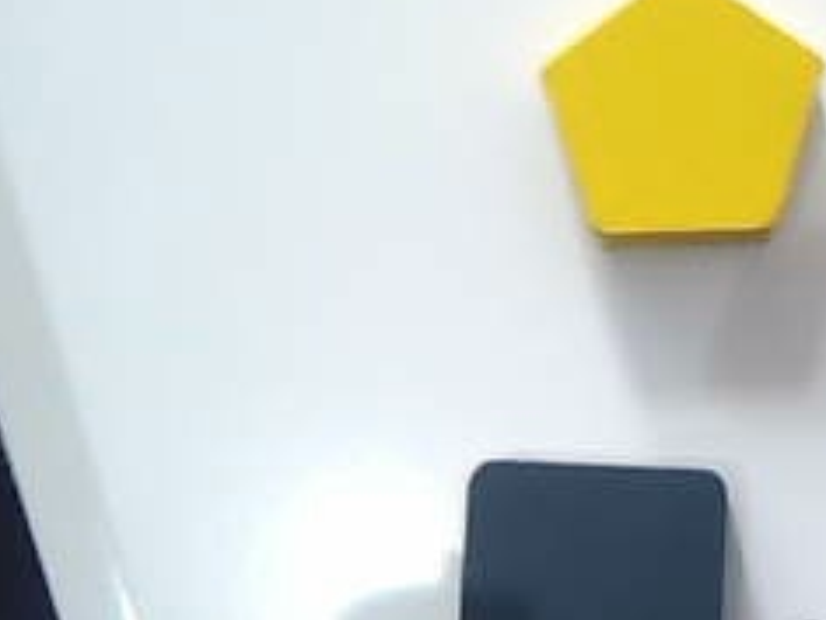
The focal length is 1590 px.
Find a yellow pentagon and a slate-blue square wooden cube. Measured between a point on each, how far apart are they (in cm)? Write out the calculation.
Yellow pentagon: pixel (680, 96), depth ≈ 19.9 cm
Slate-blue square wooden cube: pixel (596, 565), depth ≈ 19.6 cm
Difference in the image plane ≈ 5.9 cm
Depth difference = 19.9 - 19.6 = 0.3 cm
Distance = √(difference in the image plane² + depth difference²) = √(5.9² + 0.3²) = 5.9 cm
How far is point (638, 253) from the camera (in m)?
0.211
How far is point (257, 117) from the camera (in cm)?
21.8
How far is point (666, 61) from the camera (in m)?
0.199
